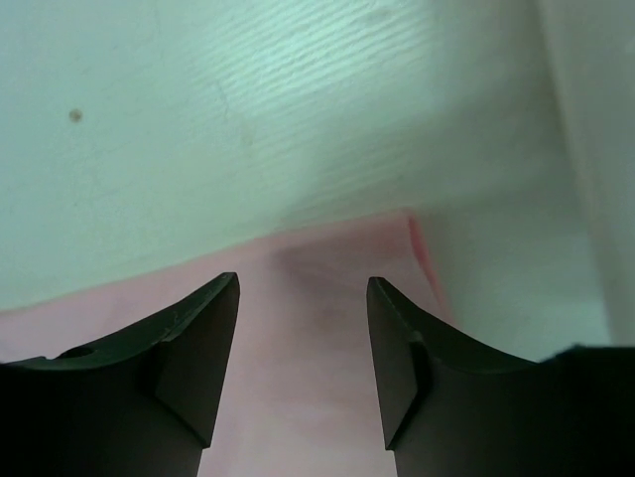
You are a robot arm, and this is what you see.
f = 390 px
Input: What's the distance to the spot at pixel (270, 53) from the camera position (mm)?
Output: From the viewpoint of this photo, the spot at pixel (270, 53) is 158 millimeters away.
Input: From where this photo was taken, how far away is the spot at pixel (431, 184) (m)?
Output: The spot at pixel (431, 184) appears at a camera distance of 0.164 meters.
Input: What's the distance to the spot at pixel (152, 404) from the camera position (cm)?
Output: The z-distance from the camera to the spot at pixel (152, 404) is 7.6 centimeters.
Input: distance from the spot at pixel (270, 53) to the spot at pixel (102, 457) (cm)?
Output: The spot at pixel (270, 53) and the spot at pixel (102, 457) are 14.9 centimeters apart.
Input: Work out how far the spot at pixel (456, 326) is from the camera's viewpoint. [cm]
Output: The spot at pixel (456, 326) appears at a camera distance of 18.4 centimeters.
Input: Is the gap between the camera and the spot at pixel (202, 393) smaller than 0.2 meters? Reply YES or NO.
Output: YES.
